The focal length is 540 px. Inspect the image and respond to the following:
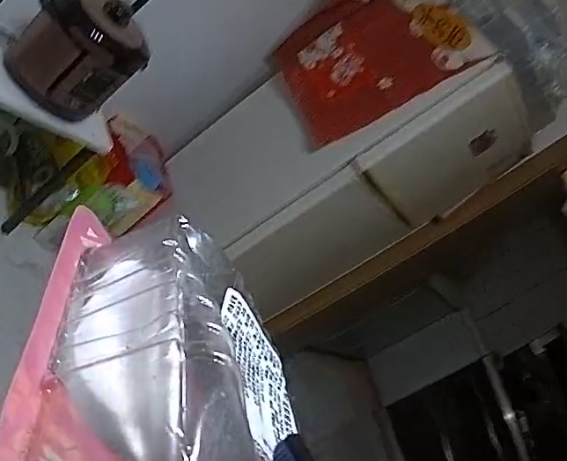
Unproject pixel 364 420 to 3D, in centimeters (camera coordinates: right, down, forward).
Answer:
(50.9, 107.3, 302.4)

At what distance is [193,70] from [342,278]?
86.4cm

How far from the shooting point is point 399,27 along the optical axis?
1.485 m

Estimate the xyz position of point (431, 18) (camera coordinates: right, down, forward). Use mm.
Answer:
(447, -603, 1437)

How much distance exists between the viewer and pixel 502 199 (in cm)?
172.7

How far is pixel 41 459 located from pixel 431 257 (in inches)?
75.55

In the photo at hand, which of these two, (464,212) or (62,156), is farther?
(464,212)

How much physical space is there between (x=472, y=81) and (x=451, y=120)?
0.121 m

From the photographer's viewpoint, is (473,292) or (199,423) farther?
(473,292)

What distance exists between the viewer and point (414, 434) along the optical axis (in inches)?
118.86

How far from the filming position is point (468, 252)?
2.031 m

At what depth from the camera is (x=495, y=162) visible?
1602 millimetres

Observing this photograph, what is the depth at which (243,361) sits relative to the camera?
6.19 inches

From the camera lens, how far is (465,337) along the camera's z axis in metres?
3.022

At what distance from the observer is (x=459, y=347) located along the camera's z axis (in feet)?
9.930

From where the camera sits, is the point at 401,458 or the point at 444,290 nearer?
the point at 444,290

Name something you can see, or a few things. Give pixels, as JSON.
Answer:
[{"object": "clear plastic tray", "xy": [151, 420]}]

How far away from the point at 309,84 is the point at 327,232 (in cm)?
44.0
